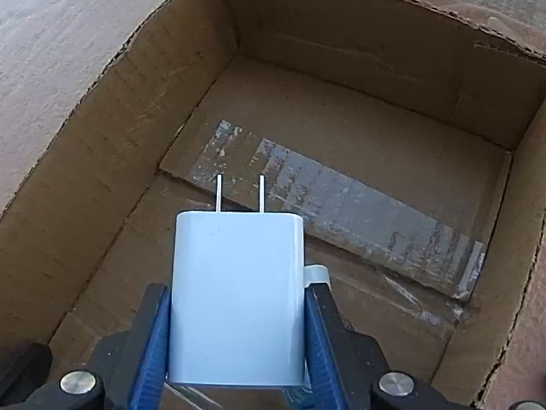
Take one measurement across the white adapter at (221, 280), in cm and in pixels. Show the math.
Actual size ≈ 3.3 cm
Opposite edges: (173, 279), (303, 283)
Size in the image = sqrt((303 - 173)^2 + (283 - 279)^2) = 130 px
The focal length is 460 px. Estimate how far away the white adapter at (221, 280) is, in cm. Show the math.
Distance from the camera = focal length * actual size / size in the image = 460 * 3.3 / 130 = 11.7 cm
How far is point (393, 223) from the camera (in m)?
0.183
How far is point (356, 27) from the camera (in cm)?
18.7
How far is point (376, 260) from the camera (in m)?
0.177
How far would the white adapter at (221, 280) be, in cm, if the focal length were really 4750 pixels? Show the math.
Distance from the camera = focal length * actual size / size in the image = 4750 * 3.3 / 130 = 120.6 cm
